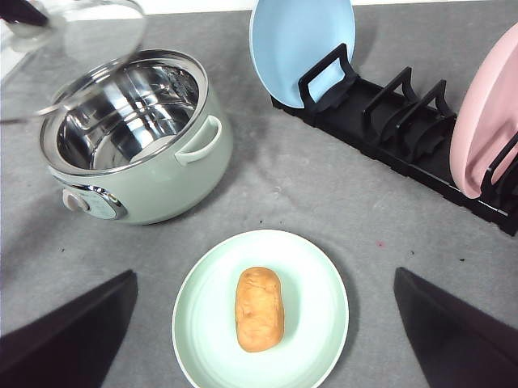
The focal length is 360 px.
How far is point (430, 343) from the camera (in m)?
0.099
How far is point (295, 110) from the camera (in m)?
0.593
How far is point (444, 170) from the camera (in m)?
0.483
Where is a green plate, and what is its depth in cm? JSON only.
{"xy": [316, 301], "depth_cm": 41.7}
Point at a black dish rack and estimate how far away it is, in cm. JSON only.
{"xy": [388, 121], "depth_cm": 52.6}
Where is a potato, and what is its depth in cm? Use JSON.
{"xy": [259, 309], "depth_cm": 38.0}
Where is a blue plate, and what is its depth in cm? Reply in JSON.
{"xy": [299, 48], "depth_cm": 56.9}
